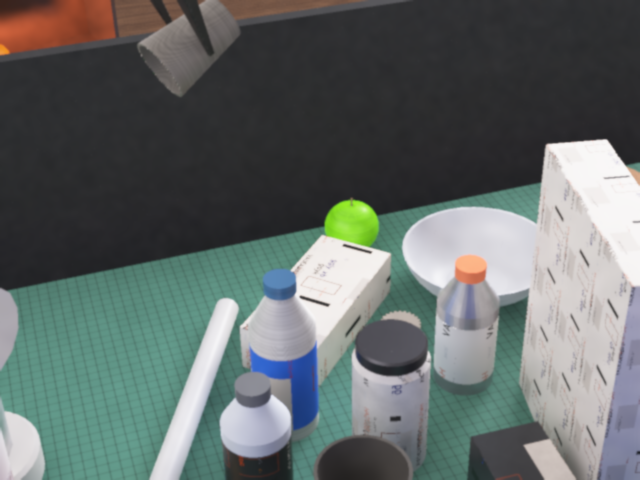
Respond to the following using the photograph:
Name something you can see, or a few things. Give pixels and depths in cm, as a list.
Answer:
- bottle [466,329]: 102.1 cm
- jar [392,385]: 90.9 cm

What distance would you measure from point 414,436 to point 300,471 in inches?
4.55

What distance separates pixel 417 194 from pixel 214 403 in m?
0.539

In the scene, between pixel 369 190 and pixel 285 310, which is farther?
pixel 369 190

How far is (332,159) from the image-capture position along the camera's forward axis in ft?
4.644

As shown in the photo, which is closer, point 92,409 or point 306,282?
point 92,409

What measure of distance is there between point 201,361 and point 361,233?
26.6 cm

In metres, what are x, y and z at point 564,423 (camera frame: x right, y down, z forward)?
(0.215, 0.161, 0.941)

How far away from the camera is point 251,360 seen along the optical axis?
98.9 centimetres

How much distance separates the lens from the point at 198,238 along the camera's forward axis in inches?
55.71

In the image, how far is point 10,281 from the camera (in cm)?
135.9

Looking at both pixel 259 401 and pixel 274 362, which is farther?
pixel 274 362

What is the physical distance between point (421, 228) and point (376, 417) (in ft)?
1.170

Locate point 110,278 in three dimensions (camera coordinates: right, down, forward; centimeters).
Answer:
(-24.4, 4.5, 124.4)

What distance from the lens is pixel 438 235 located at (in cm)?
125.5

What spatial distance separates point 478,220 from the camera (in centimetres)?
126.3

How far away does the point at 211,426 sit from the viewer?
3.412 ft

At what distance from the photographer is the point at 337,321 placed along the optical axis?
108.6cm
